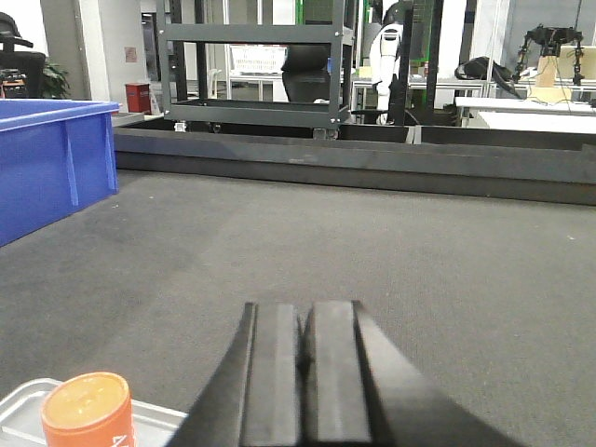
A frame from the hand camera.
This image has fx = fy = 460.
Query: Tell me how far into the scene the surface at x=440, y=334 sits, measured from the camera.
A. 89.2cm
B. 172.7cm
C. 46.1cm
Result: C
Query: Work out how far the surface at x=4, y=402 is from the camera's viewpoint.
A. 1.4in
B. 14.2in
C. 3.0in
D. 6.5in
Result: B
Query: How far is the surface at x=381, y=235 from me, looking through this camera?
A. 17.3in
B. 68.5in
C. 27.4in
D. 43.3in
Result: C
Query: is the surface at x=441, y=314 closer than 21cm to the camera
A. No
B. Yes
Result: A
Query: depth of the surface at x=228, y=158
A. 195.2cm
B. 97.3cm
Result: B
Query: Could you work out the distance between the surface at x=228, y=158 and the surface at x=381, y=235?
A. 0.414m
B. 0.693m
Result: A
